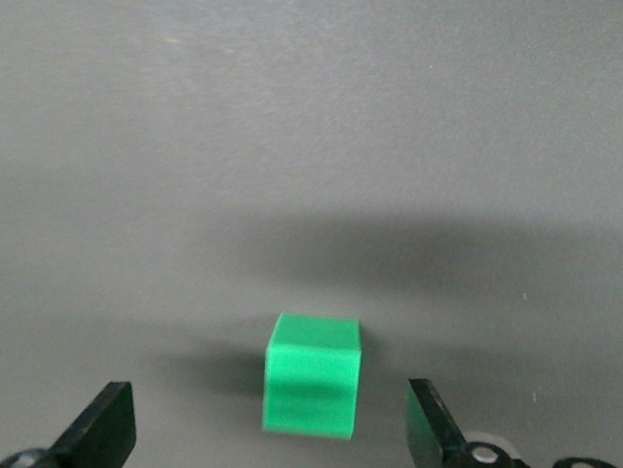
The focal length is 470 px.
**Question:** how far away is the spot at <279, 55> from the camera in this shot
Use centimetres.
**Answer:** 18.5 cm

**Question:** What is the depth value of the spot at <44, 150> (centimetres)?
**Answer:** 19.9 cm

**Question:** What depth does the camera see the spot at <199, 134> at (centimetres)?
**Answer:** 19.3 cm

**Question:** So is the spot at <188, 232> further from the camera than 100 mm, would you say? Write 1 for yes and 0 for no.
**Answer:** 1

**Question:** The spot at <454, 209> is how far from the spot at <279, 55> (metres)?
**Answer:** 0.093 m

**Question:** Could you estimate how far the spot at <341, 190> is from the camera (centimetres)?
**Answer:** 19.3 cm

